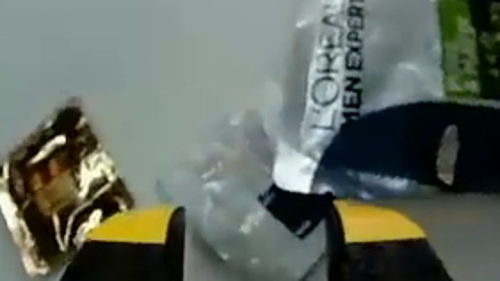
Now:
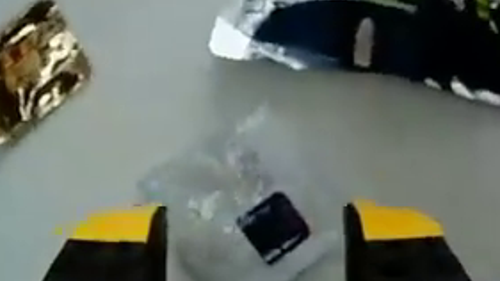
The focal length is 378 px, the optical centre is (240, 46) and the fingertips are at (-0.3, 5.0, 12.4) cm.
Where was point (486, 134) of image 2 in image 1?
out of view
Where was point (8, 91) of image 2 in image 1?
[41, 215]
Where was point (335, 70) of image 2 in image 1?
[415, 195]
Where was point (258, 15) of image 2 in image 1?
[327, 131]
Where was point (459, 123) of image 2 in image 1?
out of view
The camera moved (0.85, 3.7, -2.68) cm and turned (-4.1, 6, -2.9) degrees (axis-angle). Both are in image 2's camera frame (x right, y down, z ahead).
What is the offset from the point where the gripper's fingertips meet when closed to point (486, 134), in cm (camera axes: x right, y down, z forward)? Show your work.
In image 1: out of view, so can't triangulate
Depth by eye: about 14.1 cm
Right of the camera: about 11.1 cm
Down from the camera: about 4.0 cm
From the fingertips = (right, down, depth) - fingertips = (11.1, 4.0, 14.1) - (-0.3, 5.0, 12.4) = (11.4, -1.0, 1.7) cm
Would closing now pinch that exact spot? no
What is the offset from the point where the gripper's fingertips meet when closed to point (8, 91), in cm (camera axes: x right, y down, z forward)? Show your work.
In image 1: (41, 215)
Lens distortion: too large to triangulate
Depth by eye: about 15.7 cm
Right of the camera: about -11.3 cm
Down from the camera: about 2.2 cm
From the fingertips = (right, down, depth) - fingertips = (-11.3, 2.2, 15.7) - (-0.3, 5.0, 12.4) = (-11.0, -2.8, 3.3) cm
Would closing now pinch that exact spot? no
